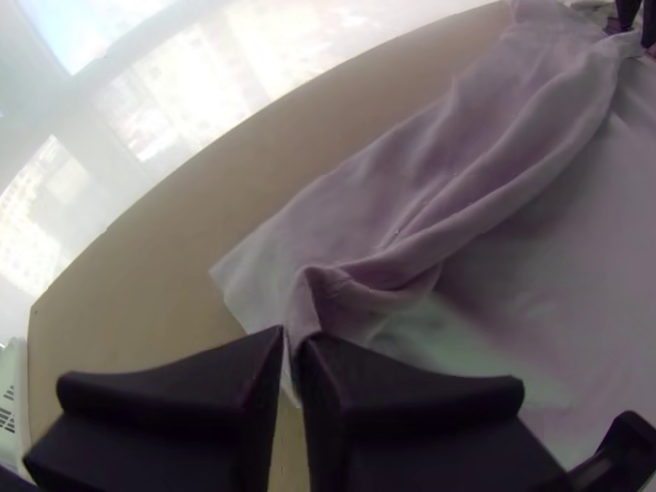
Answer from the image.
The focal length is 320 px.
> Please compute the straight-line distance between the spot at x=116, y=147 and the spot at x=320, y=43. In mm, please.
The straight-line distance between the spot at x=116, y=147 and the spot at x=320, y=43 is 453 mm.
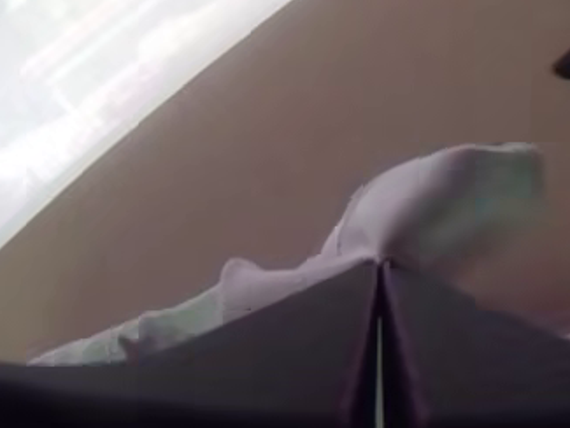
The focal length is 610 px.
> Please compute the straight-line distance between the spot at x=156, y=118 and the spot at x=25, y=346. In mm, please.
The straight-line distance between the spot at x=156, y=118 and the spot at x=25, y=346 is 253 mm.
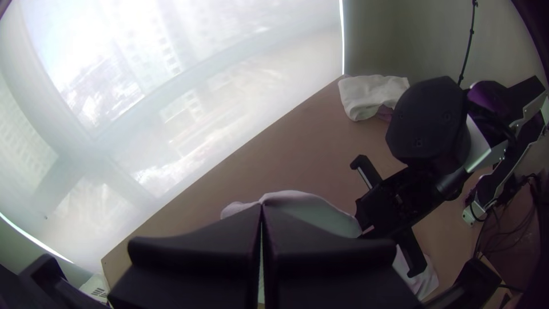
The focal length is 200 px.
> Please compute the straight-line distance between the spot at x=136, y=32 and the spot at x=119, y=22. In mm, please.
The straight-line distance between the spot at x=136, y=32 and the spot at x=119, y=22 is 71 mm.
